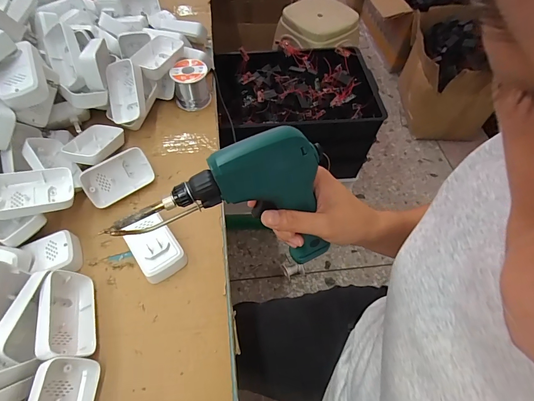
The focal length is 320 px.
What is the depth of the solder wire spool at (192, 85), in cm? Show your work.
Endpoints: (189, 58), (189, 111)
Physical size ≈ 9.5 cm
Size in pixels = 111 - 58 = 53 px
Distance = focal length · physical size / size in pixels = 320 · 9.5 / 53 = 57.4 cm
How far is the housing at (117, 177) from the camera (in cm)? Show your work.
Endpoints: (86, 194), (148, 160)
Physical size ≈ 10.3 cm
Size in pixels = √((148 - 86)² + (194 - 160)²) = 71 px
Distance = focal length · physical size / size in pixels = 320 · 10.3 / 71 = 46.4 cm
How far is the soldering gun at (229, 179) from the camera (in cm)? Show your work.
Endpoints: (115, 222), (324, 253)
Physical size ≈ 19.7 cm
Size in pixels = √((324 - 115)² + (253 - 222)²) = 211 px
Distance = focal length · physical size / size in pixels = 320 · 19.7 / 211 = 29.9 cm
